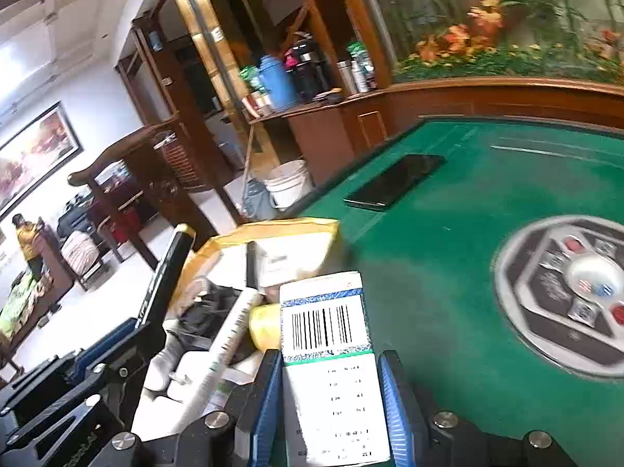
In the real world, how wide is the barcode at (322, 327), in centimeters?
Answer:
About 2.3 centimeters.
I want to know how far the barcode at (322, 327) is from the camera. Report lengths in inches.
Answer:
Approximately 4.8 inches.
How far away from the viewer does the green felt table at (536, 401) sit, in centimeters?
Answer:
Around 16.1 centimeters.
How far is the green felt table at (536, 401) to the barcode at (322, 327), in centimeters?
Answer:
It's about 15.2 centimeters.
